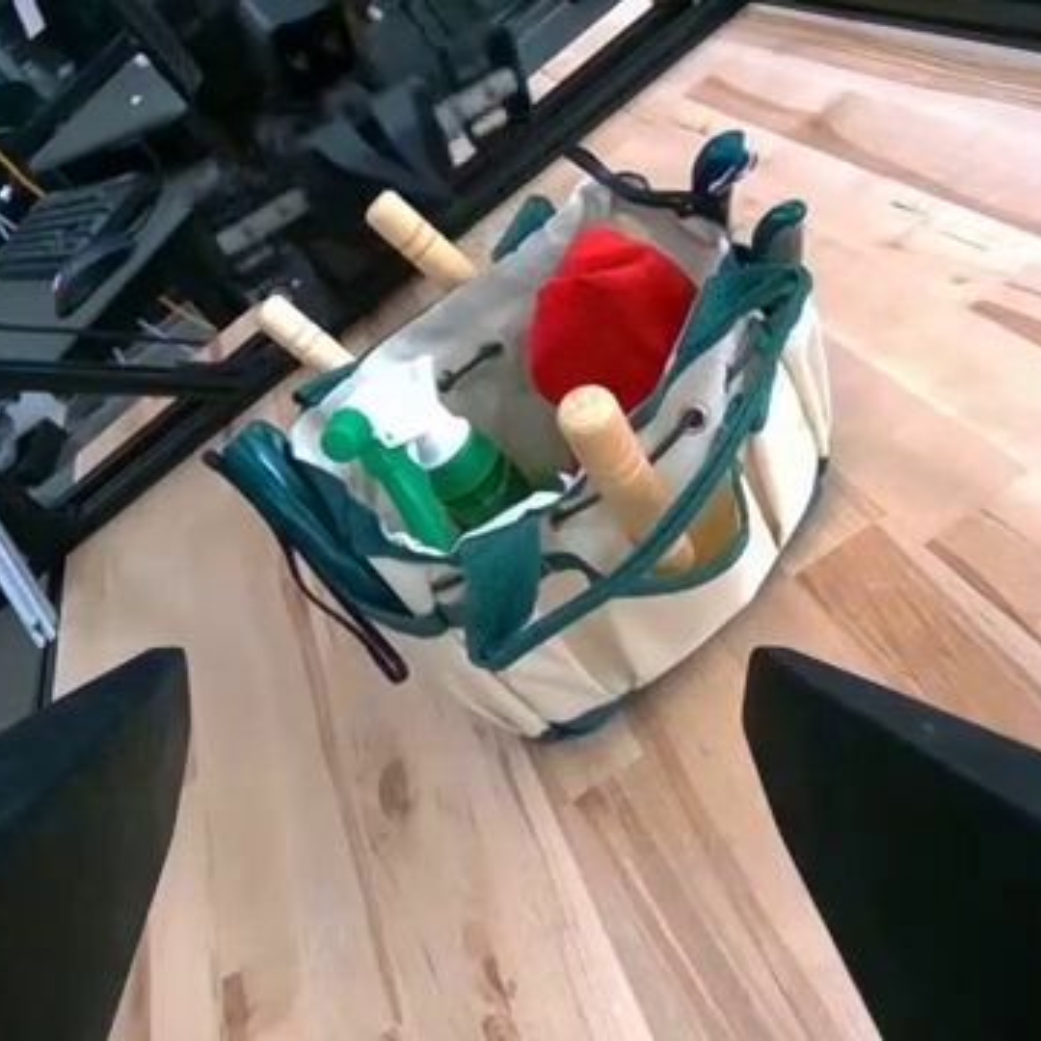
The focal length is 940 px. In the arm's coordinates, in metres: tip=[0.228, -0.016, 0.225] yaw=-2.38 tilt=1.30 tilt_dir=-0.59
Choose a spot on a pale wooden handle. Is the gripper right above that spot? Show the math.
Pale wooden handle: at (284, 322)
Spot straight below the gripper: below the picture
Gap right in the picture ≈ -0.123 m
Gap up in the picture ≈ 0.308 m
Picture right, in the arm's axes = (cos(yaw), sin(yaw)) = (cos(-2.38), sin(-2.38)) = (-0.724, -0.690)
Picture up, in the arm's axes = (-sin(yaw), cos(yaw)) = (0.690, -0.724)
Move = gap right * picture right + gap up * picture up = -0.123 * (-0.724, -0.690) + 0.308 * (0.690, -0.724) = (0.302, -0.138) m
Target = tip + move = (0.228, -0.016) + (0.302, -0.138) = (0.530, -0.154) m
Length of the move = sqrt(0.302^2 + (-0.138)^2) = 0.332 m
Lined up (within 0.02 m)? 0.332 >= 0.02, so no
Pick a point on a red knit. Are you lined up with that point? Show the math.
Red knit: at (614, 302)
Spot straight below the gripper: below the picture
Gap right in the picture ≈ 0.013 m
Gap up in the picture ≈ 0.205 m
Picture right, in the arm's axes = (cos(yaw), sin(yaw)) = (cos(-2.38), sin(-2.38)) = (-0.724, -0.690)
Picture up, in the arm's axes = (-sin(yaw), cos(yaw)) = (0.690, -0.724)
Move = gap right * picture right + gap up * picture up = 0.013 * (-0.724, -0.690) + 0.205 * (0.690, -0.724) = (0.132, -0.157) m
Target = tip + move = (0.228, -0.016) + (0.132, -0.157) = (0.360, -0.173) m
Length of the move = sqrt(0.132^2 + (-0.157)^2) = 0.205 m
Lined up (within 0.02 m)? 0.205 >= 0.02, so no
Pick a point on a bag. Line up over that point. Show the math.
Bag: at (542, 623)
Spot straight below the gripper: below the picture
Gap right in the picture ≈ -0.048 m
Gap up in the picture ≈ 0.124 m
Picture right, in the arm's axes = (cos(yaw), sin(yaw)) = (cos(-2.38), sin(-2.38)) = (-0.724, -0.690)
Picture up, in the arm's axes = (-sin(yaw), cos(yaw)) = (0.690, -0.724)
Move = gap right * picture right + gap up * picture up = -0.048 * (-0.724, -0.690) + 0.124 * (0.690, -0.724) = (0.120, -0.057) m
Target = tip + move = (0.228, -0.016) + (0.120, -0.057) = (0.348, -0.073) m
Length of the move = sqrt(0.120^2 + (-0.057)^2) = 0.133 m
Lined up before the move (within 0.02 m)? 0.133 >= 0.02, so no
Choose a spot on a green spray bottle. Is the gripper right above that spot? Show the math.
Green spray bottle: at (440, 467)
Spot straight below the gripper: below the picture
Gap right in the picture ≈ -0.075 m
Gap up in the picture ≈ 0.215 m
Picture right, in the arm's axes = (cos(yaw), sin(yaw)) = (cos(-2.38), sin(-2.38)) = (-0.724, -0.690)
Picture up, in the arm's axes = (-sin(yaw), cos(yaw)) = (0.690, -0.724)
Move = gap right * picture right + gap up * picture up = -0.075 * (-0.724, -0.690) + 0.215 * (0.690, -0.724) = (0.203, -0.104) m
Target = tip + move = (0.228, -0.016) + (0.203, -0.104) = (0.431, -0.120) m
Length of the move = sqrt(0.203^2 + (-0.104)^2) = 0.228 m
Lined up (within 0.02 m)? 0.228 >= 0.02, so no
